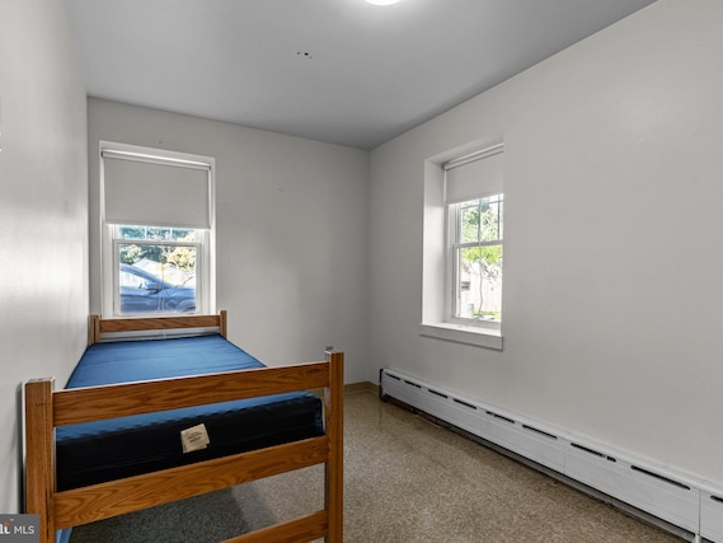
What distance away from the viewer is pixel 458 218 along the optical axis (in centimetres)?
341

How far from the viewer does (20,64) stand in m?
1.20

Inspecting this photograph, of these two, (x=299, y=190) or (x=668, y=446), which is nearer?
(x=668, y=446)

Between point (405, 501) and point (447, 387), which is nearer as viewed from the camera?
point (405, 501)

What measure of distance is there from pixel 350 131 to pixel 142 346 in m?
2.49

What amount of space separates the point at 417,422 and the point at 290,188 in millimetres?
2391

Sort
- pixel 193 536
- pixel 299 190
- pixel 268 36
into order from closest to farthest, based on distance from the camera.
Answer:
pixel 193 536, pixel 268 36, pixel 299 190

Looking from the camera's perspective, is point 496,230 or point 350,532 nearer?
point 350,532

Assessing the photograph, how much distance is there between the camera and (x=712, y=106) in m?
1.73

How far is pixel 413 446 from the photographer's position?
2.75 metres

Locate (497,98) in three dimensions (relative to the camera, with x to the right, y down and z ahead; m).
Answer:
(0.94, -1.20, 2.72)

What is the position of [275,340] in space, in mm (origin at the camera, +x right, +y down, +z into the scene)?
(-812, 644, 3655)

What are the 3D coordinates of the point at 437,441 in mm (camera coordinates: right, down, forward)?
(553, 1236, 2837)

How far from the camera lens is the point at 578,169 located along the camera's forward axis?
2245 millimetres

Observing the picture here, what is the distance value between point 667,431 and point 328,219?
3.02 m

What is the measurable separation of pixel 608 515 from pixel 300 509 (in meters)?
1.55

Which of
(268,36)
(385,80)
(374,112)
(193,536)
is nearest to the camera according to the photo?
(193,536)

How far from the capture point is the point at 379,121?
11.1ft

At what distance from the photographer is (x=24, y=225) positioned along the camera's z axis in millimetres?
1186

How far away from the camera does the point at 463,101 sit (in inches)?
117

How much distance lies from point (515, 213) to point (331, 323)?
82.5 inches

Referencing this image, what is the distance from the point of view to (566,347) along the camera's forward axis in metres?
2.30

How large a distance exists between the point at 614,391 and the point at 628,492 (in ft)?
1.57
